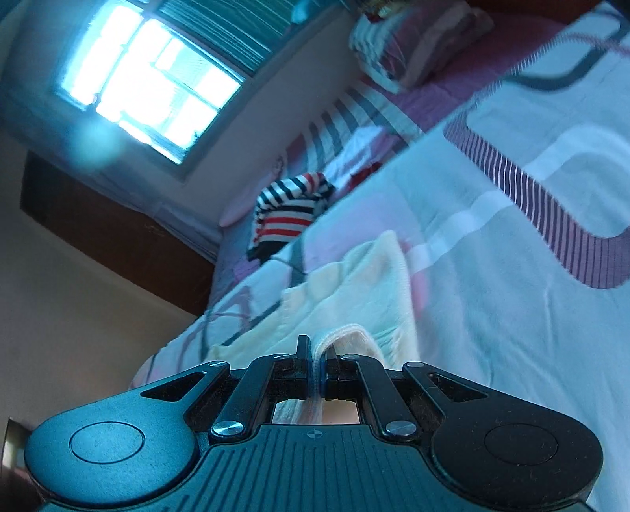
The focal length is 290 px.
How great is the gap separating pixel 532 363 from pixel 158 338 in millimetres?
2794

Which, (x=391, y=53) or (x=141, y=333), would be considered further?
(x=141, y=333)

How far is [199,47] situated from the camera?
4.171 ft

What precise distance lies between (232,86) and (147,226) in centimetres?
120.2

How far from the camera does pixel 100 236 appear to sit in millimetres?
1985

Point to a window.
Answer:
[149,82]

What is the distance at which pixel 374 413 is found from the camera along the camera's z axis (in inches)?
2.41

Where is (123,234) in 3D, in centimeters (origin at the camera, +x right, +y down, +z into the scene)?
(-155.2, -31.2, 199.7)

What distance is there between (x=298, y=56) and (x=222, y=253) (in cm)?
120.4

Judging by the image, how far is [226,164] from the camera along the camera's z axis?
5.734 feet

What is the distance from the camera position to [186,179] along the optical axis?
1.796 metres

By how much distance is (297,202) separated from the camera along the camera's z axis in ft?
2.587

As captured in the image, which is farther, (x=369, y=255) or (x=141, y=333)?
(x=141, y=333)

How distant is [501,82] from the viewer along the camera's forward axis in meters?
0.212

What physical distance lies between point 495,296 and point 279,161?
5.318ft

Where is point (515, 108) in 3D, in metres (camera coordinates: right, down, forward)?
(0.182, -0.150, 0.189)

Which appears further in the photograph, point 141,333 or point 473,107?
point 141,333

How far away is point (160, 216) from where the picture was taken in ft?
5.946
